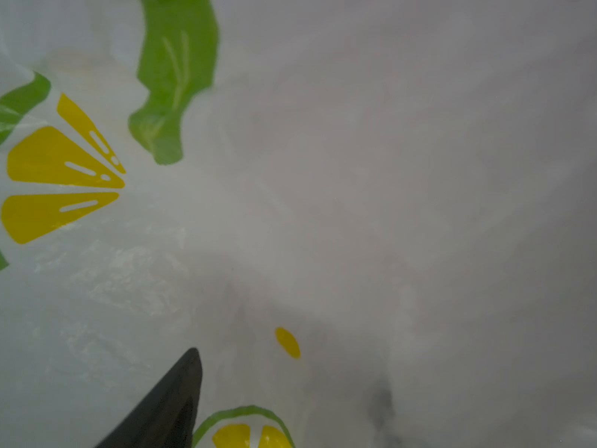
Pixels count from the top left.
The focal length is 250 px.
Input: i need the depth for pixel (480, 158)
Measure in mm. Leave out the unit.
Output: 201
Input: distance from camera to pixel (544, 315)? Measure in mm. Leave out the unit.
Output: 188
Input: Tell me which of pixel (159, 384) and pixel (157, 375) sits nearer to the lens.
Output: pixel (159, 384)
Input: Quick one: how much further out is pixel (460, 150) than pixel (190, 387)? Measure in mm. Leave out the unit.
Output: 117
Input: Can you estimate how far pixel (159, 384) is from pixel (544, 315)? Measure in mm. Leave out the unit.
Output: 247
